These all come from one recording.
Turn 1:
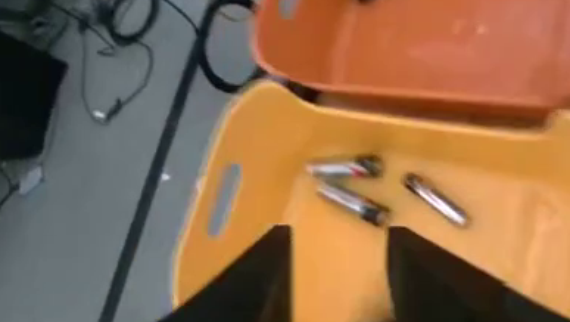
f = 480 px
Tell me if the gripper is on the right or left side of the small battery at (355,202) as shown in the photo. left
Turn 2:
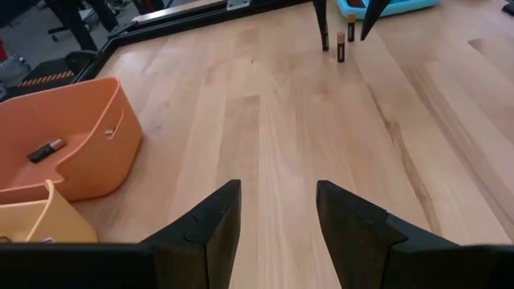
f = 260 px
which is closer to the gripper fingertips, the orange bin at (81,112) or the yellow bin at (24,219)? yellow bin
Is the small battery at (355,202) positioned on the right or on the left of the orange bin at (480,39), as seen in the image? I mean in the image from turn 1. left
